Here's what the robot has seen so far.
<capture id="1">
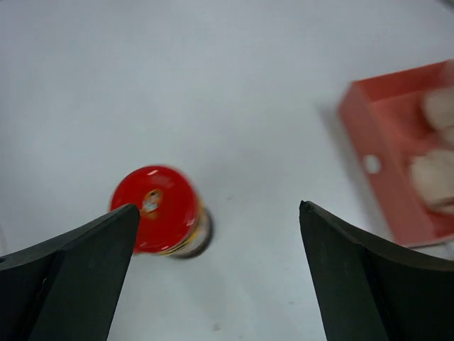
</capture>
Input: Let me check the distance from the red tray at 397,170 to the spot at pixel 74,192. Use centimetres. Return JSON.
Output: {"result_cm": 36.8}
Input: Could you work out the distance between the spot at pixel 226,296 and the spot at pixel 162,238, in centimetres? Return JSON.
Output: {"result_cm": 14.6}
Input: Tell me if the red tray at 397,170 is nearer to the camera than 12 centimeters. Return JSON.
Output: {"result": false}
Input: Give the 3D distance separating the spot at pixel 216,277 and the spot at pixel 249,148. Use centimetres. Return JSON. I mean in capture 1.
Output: {"result_cm": 15.9}
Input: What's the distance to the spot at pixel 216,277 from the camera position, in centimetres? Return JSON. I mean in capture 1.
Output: {"result_cm": 30.7}
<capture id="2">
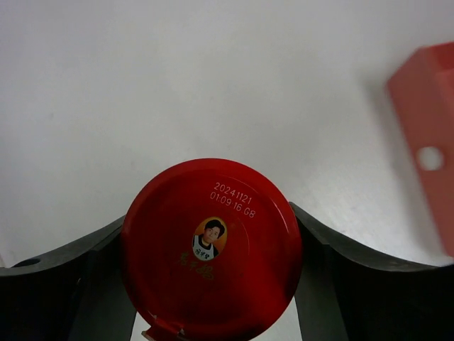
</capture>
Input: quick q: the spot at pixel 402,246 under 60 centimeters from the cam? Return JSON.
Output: {"result": true}
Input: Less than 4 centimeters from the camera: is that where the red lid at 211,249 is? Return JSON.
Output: {"result": false}
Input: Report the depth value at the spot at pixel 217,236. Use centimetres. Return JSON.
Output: {"result_cm": 9.8}
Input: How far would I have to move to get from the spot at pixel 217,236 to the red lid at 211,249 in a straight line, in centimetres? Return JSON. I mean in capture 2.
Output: {"result_cm": 0.5}
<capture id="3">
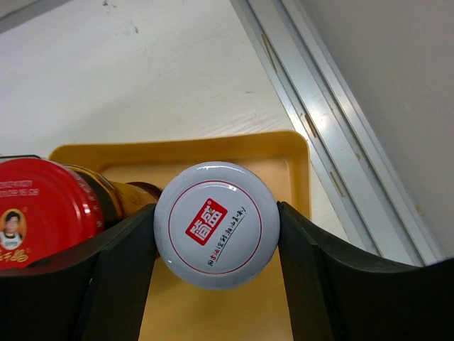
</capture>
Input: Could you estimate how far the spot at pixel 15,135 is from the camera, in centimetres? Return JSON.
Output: {"result_cm": 26.3}
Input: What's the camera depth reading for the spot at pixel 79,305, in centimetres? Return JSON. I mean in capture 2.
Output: {"result_cm": 7.4}
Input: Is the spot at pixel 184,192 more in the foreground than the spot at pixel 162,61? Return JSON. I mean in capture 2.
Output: {"result": true}
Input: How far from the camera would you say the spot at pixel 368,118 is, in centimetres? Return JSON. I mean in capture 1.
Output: {"result_cm": 30.0}
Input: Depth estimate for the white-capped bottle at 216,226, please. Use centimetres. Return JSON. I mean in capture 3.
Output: {"result_cm": 12.5}
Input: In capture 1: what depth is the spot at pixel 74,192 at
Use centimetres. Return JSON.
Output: {"result_cm": 35.0}
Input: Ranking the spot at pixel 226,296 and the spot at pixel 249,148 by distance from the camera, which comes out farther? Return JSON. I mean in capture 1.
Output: {"result": "spot at pixel 249,148"}
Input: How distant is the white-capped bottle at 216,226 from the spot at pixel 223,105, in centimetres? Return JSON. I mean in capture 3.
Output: {"result_cm": 15.2}
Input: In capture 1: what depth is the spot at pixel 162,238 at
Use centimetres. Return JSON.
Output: {"result_cm": 19.2}
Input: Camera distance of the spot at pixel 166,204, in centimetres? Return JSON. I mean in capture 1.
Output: {"result_cm": 19.9}
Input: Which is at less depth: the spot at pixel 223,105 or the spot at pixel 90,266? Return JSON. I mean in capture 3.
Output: {"result": "spot at pixel 90,266"}
